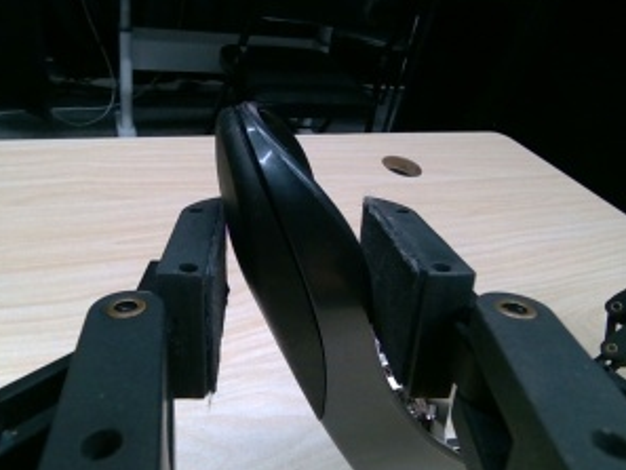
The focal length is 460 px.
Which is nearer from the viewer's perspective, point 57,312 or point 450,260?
point 450,260

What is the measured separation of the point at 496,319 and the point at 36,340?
0.286m

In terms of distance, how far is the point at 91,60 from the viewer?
1.754 m

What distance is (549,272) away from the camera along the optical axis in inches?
18.34

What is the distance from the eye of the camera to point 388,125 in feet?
4.955

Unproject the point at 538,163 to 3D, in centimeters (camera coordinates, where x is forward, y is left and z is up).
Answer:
(68.6, -31.8, 10.2)

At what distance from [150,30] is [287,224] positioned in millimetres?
1701

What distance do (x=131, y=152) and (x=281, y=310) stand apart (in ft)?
1.365

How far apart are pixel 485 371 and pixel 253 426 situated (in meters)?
0.222

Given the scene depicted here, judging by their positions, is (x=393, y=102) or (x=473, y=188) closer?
(x=473, y=188)

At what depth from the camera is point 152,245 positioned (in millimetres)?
358

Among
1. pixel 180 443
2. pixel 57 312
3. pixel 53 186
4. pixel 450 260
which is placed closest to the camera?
pixel 450 260

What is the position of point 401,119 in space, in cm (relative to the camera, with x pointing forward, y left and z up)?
(149.4, -27.7, 36.9)

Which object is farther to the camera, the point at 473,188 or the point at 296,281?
the point at 473,188

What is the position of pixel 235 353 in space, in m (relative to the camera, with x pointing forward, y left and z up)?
(0.300, 0.052, -0.079)

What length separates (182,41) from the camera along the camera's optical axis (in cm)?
153.7

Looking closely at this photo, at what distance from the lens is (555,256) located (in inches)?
19.46

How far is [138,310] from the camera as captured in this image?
0.068m

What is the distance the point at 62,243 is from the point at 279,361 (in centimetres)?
19.2

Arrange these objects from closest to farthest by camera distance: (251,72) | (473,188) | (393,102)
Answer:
(473,188), (251,72), (393,102)

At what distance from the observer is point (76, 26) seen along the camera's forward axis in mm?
1666

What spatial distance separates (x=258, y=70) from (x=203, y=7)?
0.732 metres

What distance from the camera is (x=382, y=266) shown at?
3.75 inches
